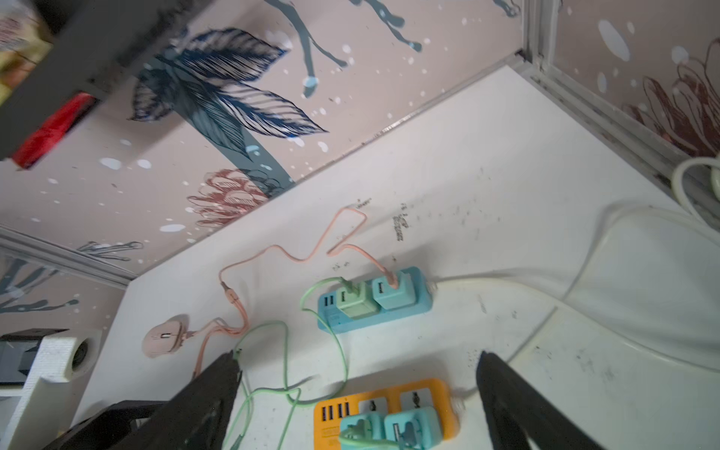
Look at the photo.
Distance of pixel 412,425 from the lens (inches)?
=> 8.0 in
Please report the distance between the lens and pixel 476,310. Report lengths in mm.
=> 303 mm
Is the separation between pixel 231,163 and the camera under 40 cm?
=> no
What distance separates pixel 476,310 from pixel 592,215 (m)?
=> 0.169 m
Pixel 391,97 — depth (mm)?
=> 533 mm
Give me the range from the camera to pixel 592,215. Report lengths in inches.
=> 11.6 in
